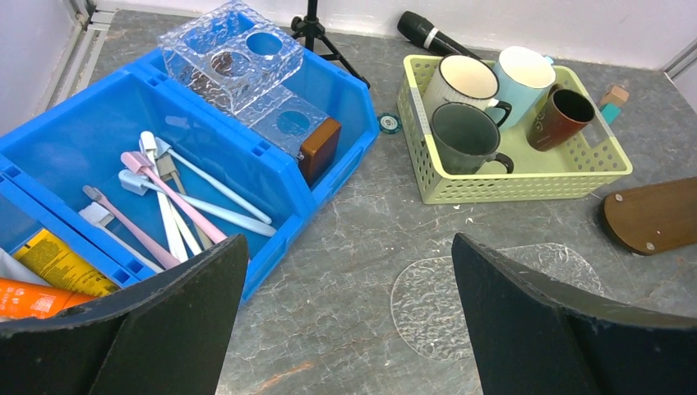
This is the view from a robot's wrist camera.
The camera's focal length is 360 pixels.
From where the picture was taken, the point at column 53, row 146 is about 32.9 centimeters away.
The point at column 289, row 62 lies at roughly 37.1 centimeters from the camera.
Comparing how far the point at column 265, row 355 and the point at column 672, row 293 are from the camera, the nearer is the point at column 265, row 355.
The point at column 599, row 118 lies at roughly 51.7 centimeters from the camera.
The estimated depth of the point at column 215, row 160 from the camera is 40.2 centimeters.
